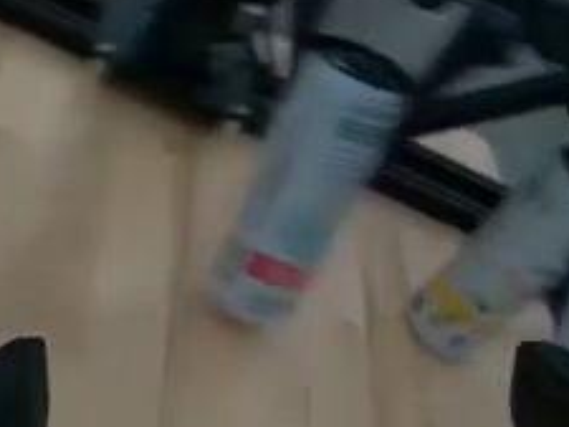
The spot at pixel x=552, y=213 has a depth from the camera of 0.50 metres.
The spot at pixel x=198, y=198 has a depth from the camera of 0.55 metres.
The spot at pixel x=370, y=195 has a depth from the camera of 0.68 metres.
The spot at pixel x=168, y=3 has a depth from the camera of 0.60 metres.
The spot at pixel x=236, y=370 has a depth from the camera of 0.46 metres.
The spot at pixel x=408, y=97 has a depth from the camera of 0.41 metres.
